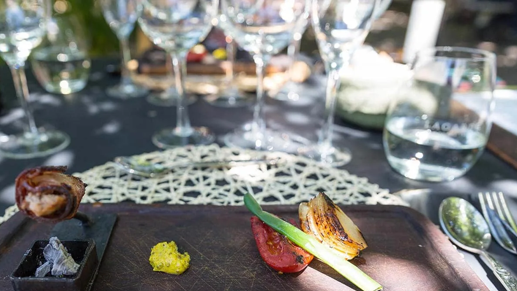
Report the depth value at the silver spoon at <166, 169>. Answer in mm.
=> Roughly 472 millimeters.
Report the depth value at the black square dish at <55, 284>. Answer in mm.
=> Roughly 292 millimeters.
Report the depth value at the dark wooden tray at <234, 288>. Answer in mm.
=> Roughly 316 millimeters.
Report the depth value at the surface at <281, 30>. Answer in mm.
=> Roughly 520 millimeters.
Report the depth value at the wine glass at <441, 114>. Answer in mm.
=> Roughly 458 millimeters.
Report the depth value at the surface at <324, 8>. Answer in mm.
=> Roughly 475 millimeters.
